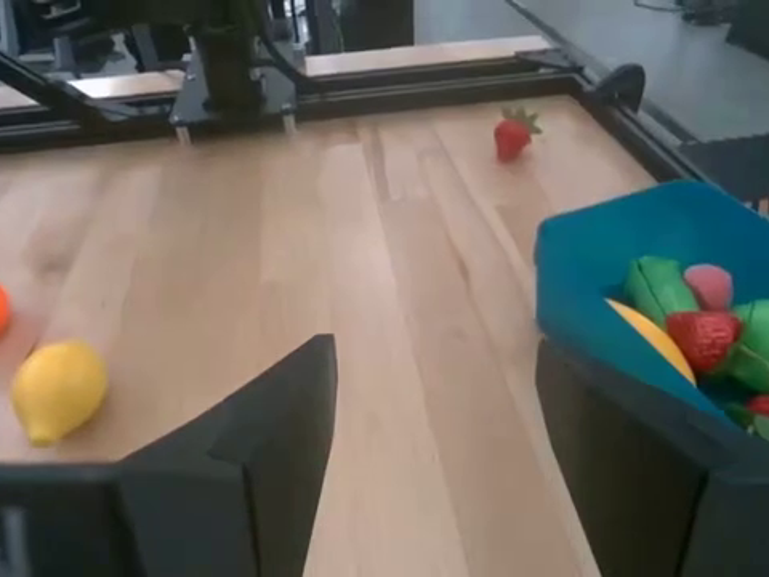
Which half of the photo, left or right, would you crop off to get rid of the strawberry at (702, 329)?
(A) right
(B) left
A
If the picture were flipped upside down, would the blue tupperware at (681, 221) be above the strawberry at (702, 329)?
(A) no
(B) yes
A
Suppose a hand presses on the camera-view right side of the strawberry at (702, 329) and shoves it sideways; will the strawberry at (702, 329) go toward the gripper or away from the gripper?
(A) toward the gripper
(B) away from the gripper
A
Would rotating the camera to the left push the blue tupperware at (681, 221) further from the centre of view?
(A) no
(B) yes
B
